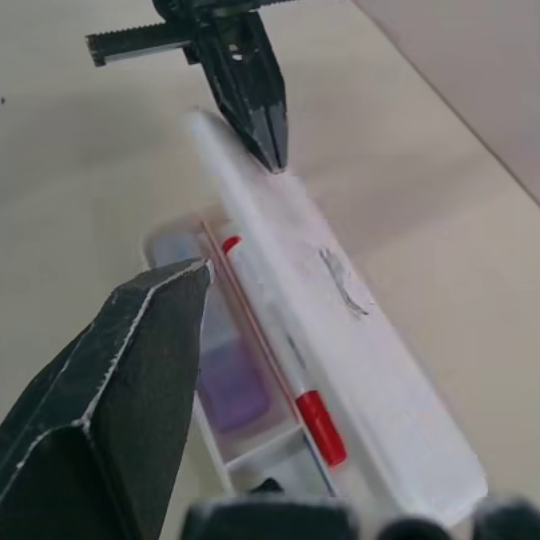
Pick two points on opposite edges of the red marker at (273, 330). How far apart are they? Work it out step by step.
True size ≈ 12.2 cm
Opposite edges: (228, 239), (340, 463)
Apparent size = sqrt((340 - 228)^2 + (463 - 239)^2) = 250 px
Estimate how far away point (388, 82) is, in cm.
39.2
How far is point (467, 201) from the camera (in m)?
0.327
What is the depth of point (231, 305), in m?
0.261
